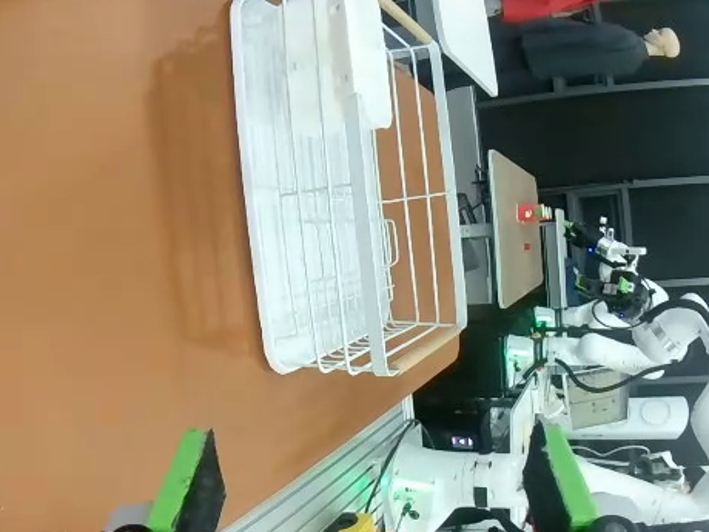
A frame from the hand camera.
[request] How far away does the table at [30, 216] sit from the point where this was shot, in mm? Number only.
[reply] 345
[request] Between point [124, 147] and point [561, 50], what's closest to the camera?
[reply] point [124, 147]
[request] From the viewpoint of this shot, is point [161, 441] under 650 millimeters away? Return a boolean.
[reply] True
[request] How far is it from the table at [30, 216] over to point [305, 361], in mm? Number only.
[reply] 373
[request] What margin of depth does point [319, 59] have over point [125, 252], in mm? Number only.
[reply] 118
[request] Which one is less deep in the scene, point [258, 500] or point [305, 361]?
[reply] point [258, 500]
